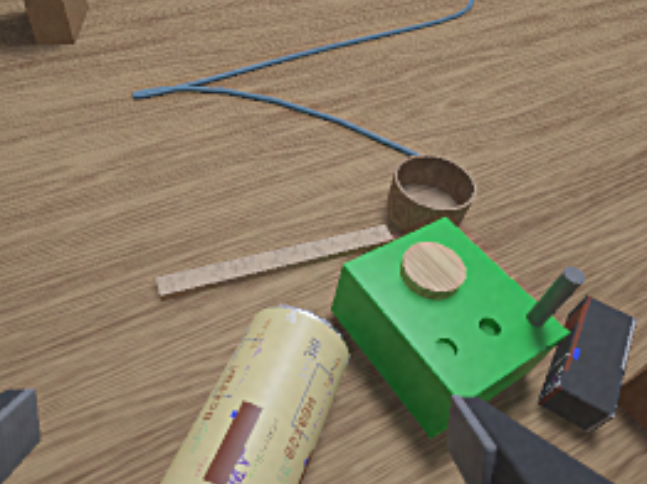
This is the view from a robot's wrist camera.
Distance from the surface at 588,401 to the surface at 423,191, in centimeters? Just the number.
17.8
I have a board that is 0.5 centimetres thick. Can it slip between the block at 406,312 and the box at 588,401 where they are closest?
Yes
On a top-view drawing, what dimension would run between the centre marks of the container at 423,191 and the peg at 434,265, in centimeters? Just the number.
9.7
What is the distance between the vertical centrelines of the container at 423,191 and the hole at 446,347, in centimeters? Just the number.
14.0
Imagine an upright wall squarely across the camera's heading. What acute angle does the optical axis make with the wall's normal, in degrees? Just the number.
48
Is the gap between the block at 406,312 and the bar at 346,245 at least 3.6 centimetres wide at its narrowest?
No
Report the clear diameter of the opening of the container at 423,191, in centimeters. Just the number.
5.2
